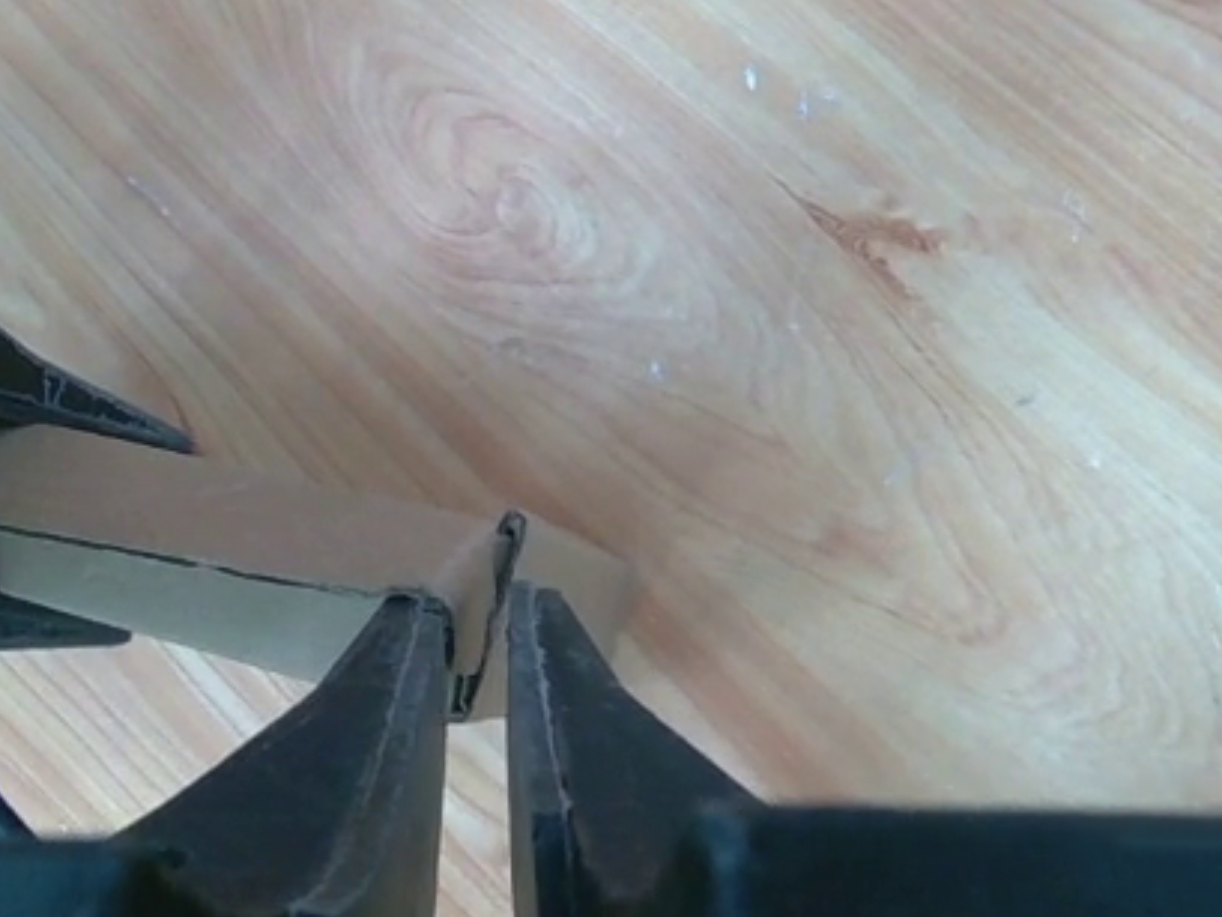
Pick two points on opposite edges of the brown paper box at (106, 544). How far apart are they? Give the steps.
Real size ≈ 2.3 cm
Edges: (91, 616), (127, 444)
Apparent size = √((127 - 91)² + (616 - 444)²) = 176 px
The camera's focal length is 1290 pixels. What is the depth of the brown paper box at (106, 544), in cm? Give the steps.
Depth = focal length · real size / apparent size = 1290 · 2.3 / 176 = 16.9 cm
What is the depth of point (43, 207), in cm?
27.1
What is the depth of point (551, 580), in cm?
19.6
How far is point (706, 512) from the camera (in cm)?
23.0
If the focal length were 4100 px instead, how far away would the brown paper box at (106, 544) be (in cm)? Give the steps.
Depth = focal length · real size / apparent size = 4100 · 2.3 / 176 = 53.6 cm
